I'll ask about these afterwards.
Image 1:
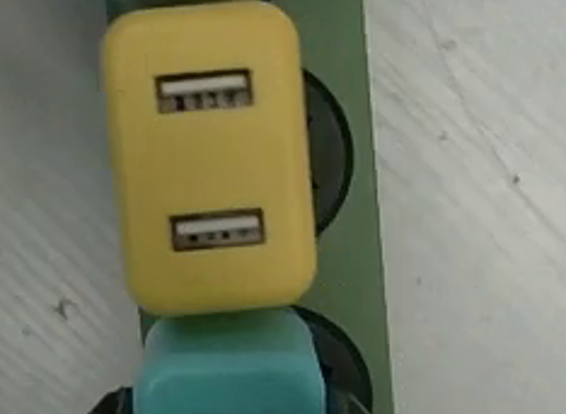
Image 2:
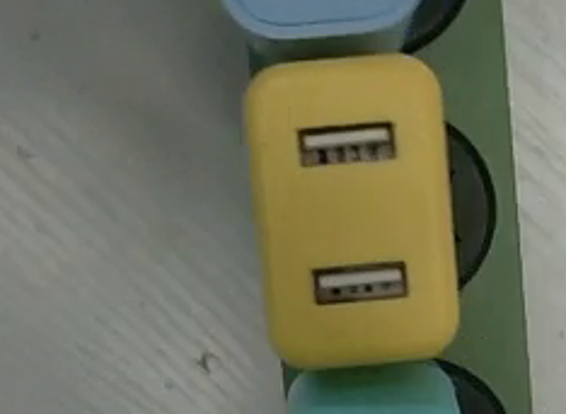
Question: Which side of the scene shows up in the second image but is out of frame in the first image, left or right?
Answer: left

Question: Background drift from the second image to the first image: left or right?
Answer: left

